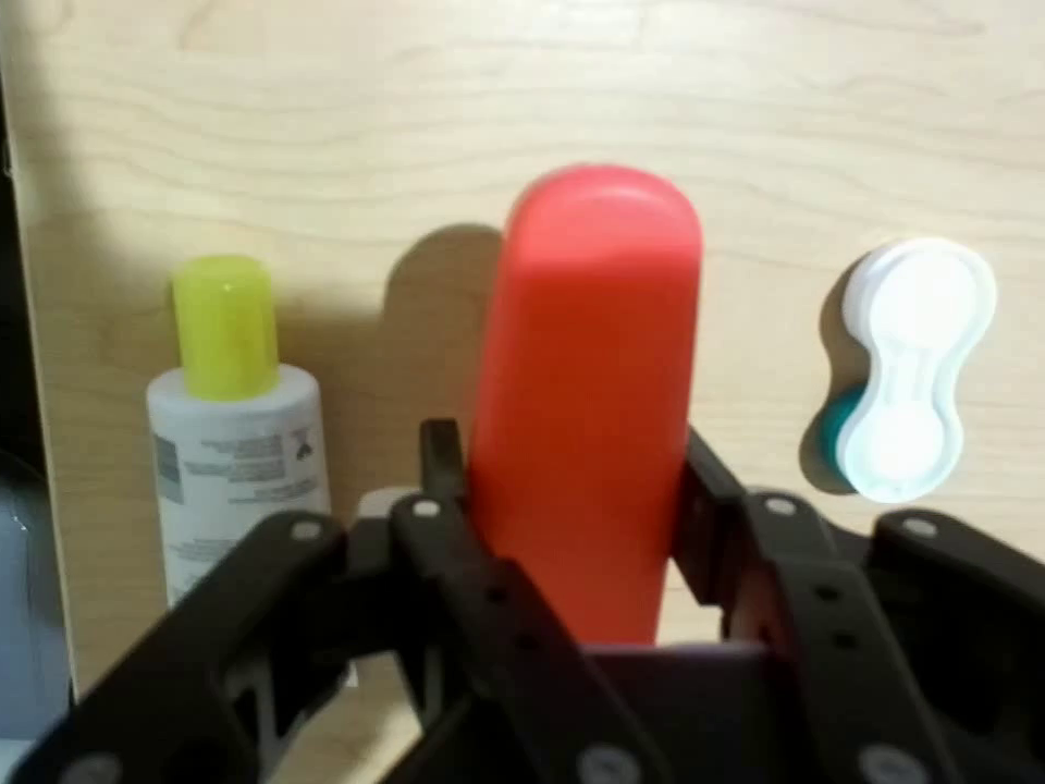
To pick up the yellow cap located at (x=223, y=301), how wide is it across? Give it in inches. Reply in plain English.
Around 0.8 in across.
how long the yellow cap located at (x=223, y=301) is? Give it in inches. Reply in plain English.
About 1.3 in, I think.
